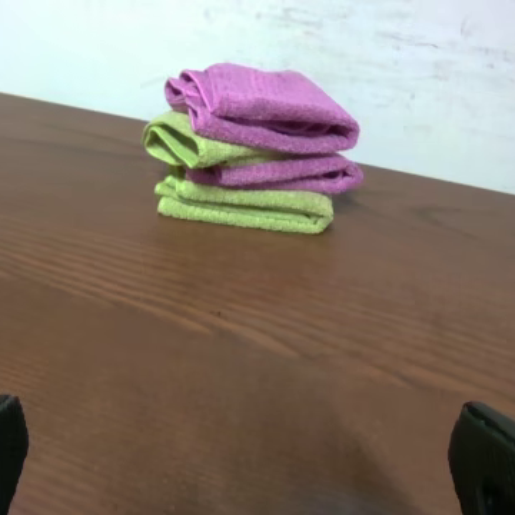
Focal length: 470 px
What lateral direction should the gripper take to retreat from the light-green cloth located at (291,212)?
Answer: left
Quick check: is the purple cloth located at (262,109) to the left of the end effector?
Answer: no
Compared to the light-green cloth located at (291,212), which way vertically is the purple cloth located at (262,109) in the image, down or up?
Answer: up
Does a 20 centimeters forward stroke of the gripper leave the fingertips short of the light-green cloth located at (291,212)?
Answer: yes
